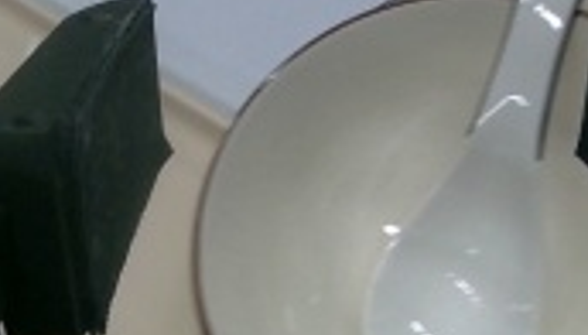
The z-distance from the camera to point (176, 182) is 10.0 inches.
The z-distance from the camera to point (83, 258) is 3.2 inches.
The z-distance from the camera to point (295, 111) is 7.2 inches.
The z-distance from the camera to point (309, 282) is 7.4 inches.
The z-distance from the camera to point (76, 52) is 3.5 inches.
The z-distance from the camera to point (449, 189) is 7.3 inches.
